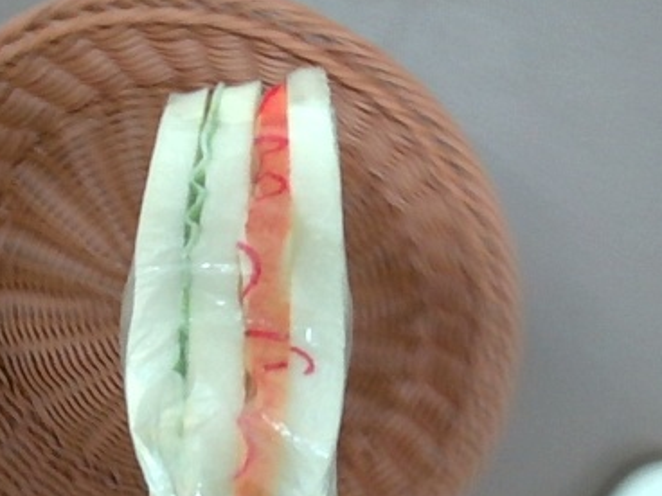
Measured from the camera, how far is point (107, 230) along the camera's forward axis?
334mm

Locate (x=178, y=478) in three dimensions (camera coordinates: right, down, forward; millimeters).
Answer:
(-29, 43, 126)

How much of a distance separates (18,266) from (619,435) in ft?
1.07

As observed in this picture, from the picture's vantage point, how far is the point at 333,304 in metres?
0.14

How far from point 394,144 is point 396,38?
62 millimetres

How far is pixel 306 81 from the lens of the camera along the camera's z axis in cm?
18.3

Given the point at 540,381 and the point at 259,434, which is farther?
the point at 540,381

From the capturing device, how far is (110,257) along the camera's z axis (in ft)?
1.11

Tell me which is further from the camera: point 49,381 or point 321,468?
point 49,381

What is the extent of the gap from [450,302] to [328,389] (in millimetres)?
191

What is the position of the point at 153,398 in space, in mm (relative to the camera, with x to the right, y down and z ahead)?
(-35, 29, 132)

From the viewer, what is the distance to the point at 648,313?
0.36 meters

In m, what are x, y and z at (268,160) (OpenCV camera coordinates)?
(-0.015, -0.020, 0.163)

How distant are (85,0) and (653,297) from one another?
0.969 feet

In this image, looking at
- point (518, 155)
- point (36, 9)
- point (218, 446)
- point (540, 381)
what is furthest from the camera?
point (540, 381)

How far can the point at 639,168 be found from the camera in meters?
0.34

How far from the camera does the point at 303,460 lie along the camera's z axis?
0.434 ft

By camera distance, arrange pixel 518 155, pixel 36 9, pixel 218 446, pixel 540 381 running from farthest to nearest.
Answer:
pixel 540 381 → pixel 518 155 → pixel 36 9 → pixel 218 446

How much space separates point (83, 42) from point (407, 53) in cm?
14.3

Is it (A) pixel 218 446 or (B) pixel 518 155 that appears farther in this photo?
(B) pixel 518 155

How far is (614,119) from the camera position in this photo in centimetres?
34.0

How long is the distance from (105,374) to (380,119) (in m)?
0.19

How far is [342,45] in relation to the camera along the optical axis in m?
0.28
